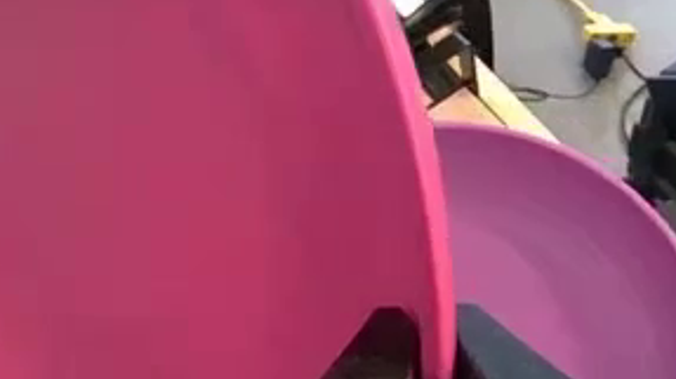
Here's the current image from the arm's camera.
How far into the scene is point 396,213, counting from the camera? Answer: 4.1 in from the camera.
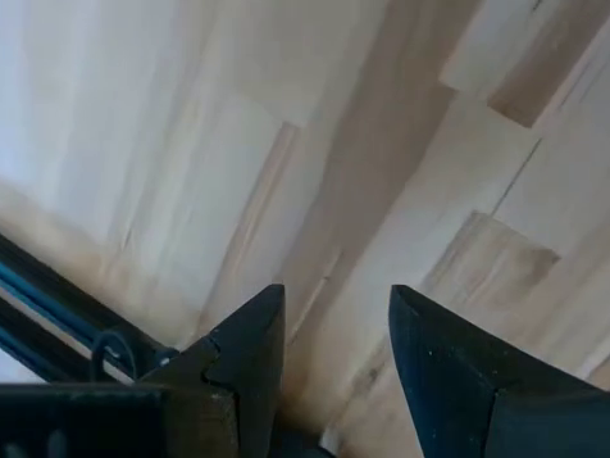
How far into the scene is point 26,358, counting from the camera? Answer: 11.8 in from the camera.
